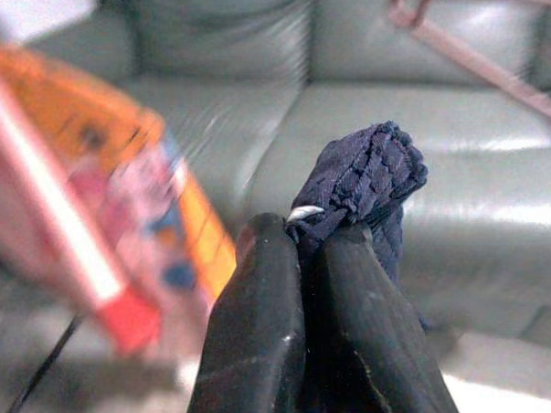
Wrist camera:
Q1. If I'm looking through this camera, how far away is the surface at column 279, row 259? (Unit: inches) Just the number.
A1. 2.7

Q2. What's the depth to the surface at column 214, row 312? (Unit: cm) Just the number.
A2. 6.6

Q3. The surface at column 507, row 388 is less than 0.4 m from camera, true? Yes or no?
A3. No.

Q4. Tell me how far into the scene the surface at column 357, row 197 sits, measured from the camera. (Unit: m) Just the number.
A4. 0.083

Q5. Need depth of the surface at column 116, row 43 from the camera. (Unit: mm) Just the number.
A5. 950

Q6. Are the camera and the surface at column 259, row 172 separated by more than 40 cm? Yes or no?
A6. Yes.

